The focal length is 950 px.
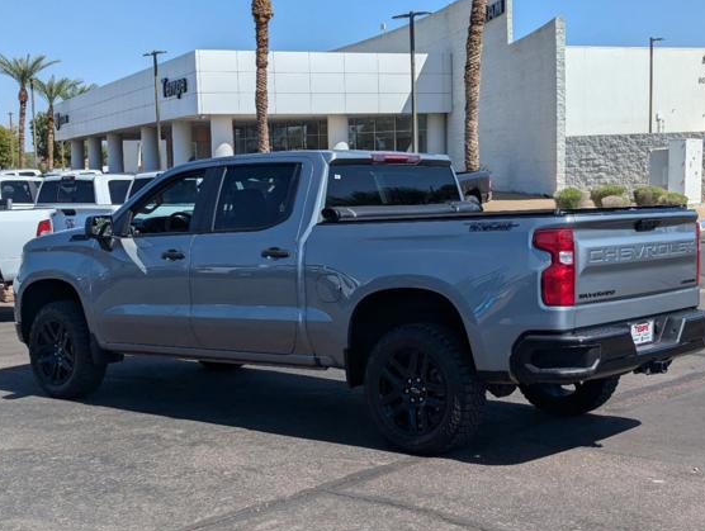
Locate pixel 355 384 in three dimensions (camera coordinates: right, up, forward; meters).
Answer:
(0.02, -0.84, 6.72)

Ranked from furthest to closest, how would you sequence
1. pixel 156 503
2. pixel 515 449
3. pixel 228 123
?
pixel 228 123 > pixel 515 449 > pixel 156 503

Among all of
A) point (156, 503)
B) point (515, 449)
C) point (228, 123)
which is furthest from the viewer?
point (228, 123)

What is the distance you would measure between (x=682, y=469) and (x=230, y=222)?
3.64 m

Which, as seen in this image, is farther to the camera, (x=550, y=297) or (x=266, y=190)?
(x=266, y=190)

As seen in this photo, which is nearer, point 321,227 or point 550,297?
point 550,297

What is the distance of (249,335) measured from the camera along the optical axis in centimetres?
703

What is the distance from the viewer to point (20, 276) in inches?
341

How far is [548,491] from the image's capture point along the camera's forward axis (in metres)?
5.54

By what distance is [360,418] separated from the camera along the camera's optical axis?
295 inches

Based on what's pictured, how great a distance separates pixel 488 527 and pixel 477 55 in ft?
90.5

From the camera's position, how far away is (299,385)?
8.84 m

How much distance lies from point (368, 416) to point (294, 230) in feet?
5.68

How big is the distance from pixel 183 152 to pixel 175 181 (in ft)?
158

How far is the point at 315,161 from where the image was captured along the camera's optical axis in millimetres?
6924

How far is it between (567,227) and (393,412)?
1.77 meters

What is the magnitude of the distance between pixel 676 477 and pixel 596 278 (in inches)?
52.0

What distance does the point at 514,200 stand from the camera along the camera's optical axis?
3822 cm

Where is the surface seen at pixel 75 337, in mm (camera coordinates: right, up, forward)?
(-2386, -622, 8198)

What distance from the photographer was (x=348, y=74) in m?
51.2

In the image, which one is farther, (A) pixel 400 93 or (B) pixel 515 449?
(A) pixel 400 93

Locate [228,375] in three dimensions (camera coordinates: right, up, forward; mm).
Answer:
(-1230, -1098, 9469)

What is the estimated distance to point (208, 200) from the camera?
7.39 m
